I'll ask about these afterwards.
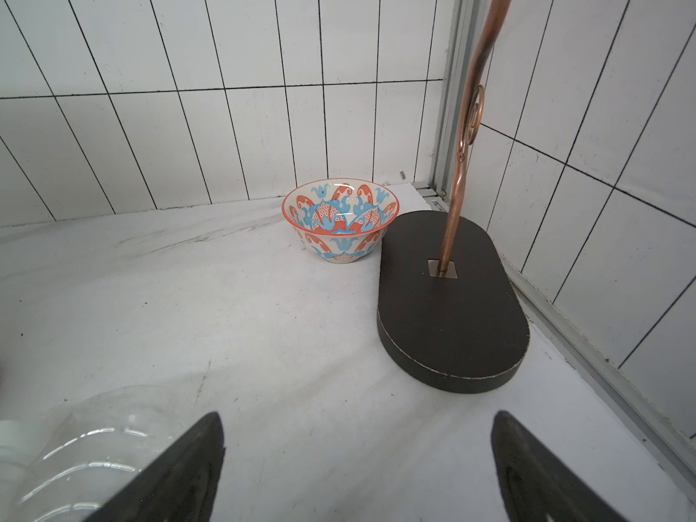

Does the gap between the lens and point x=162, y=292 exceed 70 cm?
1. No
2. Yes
1
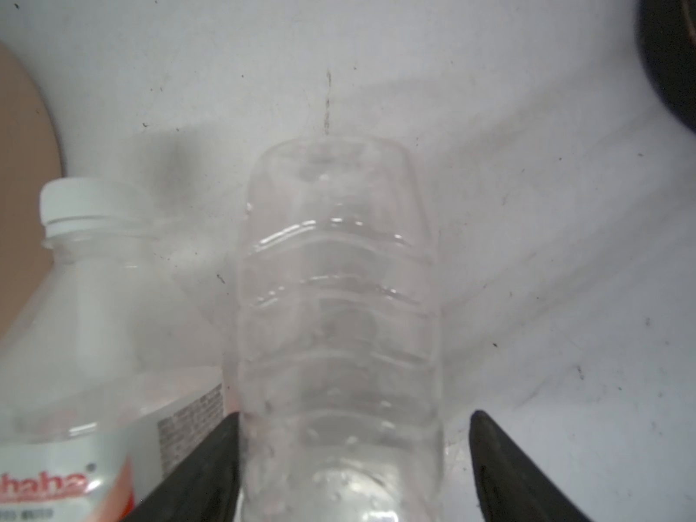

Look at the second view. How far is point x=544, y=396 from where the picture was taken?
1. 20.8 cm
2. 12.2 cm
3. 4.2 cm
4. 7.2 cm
2
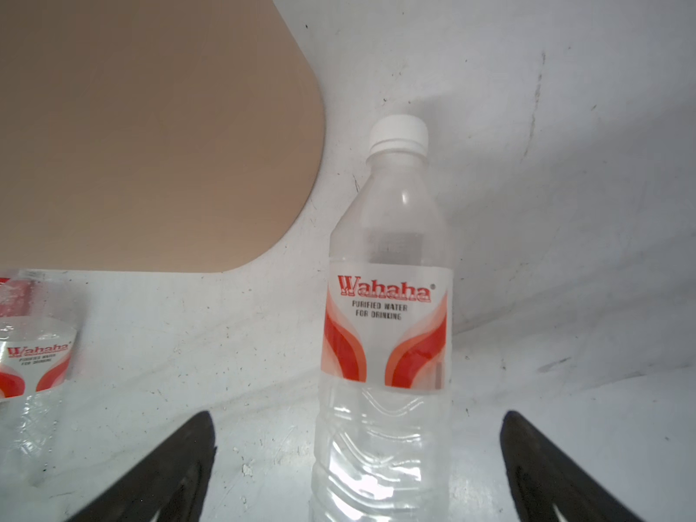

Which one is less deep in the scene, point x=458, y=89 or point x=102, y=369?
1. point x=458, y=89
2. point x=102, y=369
1
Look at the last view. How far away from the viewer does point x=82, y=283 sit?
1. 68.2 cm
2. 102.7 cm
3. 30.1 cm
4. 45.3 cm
3
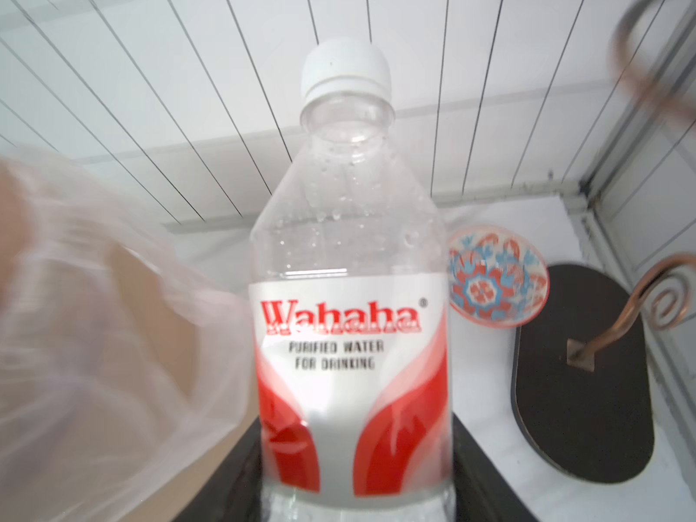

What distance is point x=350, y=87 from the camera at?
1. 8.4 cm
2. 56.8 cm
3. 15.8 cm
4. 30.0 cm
1
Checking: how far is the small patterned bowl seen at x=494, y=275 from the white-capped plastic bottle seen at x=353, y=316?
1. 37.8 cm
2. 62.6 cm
1
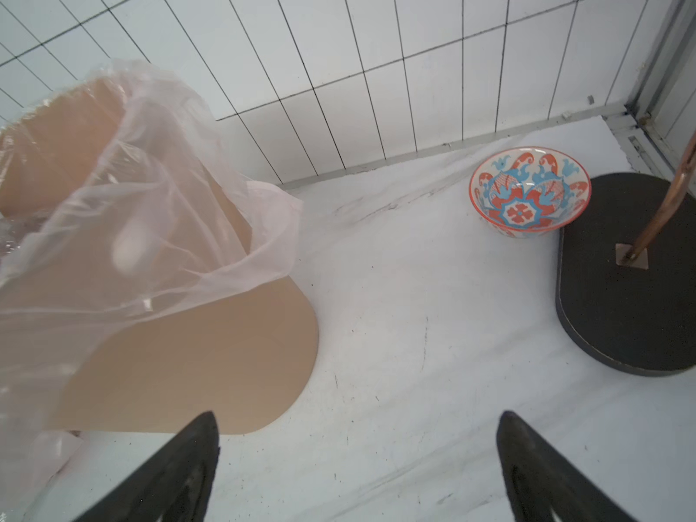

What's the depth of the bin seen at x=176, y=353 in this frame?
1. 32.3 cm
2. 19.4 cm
2
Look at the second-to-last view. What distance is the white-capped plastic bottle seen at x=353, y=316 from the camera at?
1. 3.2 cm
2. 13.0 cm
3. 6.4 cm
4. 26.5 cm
3
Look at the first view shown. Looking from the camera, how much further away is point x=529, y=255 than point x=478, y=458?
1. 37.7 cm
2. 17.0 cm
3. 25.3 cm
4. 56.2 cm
2
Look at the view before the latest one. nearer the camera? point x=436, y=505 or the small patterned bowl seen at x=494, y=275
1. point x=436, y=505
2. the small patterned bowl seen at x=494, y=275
1
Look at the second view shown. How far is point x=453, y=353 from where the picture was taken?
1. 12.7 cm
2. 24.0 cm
1
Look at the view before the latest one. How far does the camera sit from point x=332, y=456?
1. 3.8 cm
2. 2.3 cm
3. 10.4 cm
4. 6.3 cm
4
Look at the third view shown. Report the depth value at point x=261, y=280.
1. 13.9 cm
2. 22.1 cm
2
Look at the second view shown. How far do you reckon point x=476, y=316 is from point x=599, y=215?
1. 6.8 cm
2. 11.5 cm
1
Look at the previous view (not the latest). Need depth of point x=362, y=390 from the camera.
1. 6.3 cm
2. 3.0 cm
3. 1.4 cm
1
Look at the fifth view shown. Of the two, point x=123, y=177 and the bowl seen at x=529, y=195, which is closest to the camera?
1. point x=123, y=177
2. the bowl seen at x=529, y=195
1
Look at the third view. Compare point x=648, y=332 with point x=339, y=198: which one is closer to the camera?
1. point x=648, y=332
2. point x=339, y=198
1
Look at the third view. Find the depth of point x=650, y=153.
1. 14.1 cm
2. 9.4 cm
1
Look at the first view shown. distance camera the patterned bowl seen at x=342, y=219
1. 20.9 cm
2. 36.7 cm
2
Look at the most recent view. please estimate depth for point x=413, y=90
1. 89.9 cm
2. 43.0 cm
2
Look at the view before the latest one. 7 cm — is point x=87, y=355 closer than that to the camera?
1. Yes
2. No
2
